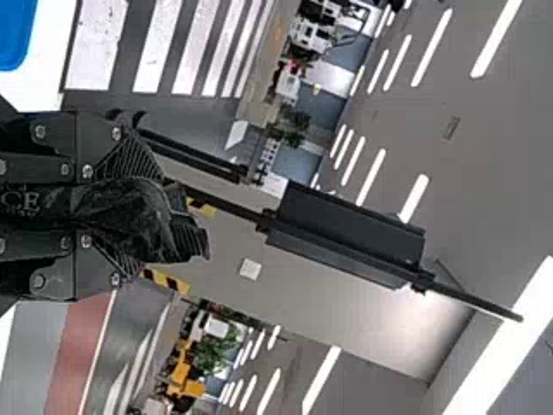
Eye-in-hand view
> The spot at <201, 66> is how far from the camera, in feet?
11.6 feet.
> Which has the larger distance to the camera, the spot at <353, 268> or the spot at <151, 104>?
The spot at <151, 104>.
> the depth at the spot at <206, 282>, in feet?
8.5 feet.
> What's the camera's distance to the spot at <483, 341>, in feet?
7.5 feet.
